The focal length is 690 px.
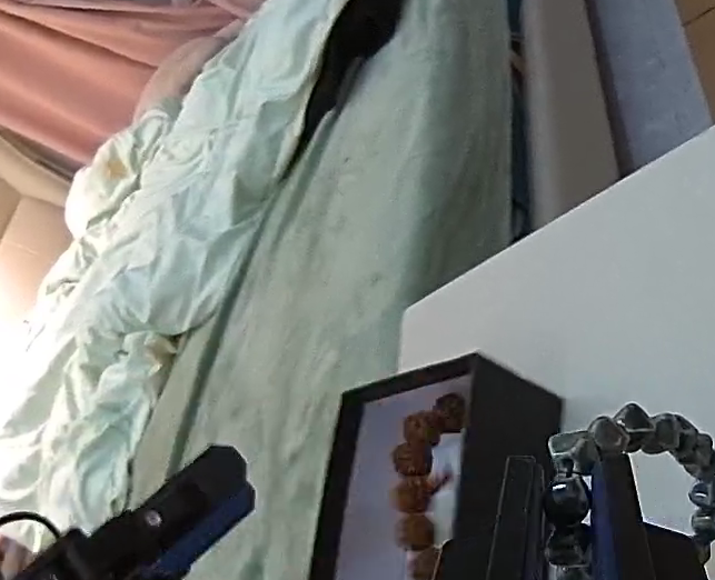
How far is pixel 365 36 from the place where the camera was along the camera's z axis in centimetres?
80.3

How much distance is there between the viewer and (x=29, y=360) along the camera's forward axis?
1.377 metres

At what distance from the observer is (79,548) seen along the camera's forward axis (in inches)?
7.18

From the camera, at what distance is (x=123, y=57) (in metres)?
2.017

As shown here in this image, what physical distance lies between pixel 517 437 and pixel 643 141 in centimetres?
85.3

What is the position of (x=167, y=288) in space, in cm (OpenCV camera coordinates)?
(-25.6, -0.3, 89.2)

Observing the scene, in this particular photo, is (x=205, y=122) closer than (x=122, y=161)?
Yes

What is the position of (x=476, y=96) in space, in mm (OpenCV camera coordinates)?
(116, -199, 678)

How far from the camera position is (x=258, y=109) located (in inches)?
32.80

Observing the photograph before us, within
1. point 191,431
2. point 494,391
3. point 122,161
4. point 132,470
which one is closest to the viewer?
point 494,391

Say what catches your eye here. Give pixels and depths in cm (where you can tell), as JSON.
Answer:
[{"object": "box", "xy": [506, 401], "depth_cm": 28.6}, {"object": "grey-green bead bracelet", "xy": [651, 435]}]

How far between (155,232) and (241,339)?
45.9cm

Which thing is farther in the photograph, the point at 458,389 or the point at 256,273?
the point at 256,273

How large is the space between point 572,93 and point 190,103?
82.4cm

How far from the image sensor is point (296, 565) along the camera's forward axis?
0.446 meters

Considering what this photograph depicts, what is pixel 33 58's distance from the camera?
2.044 meters

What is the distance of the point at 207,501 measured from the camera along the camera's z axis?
0.226 m

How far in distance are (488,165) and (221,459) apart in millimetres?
468
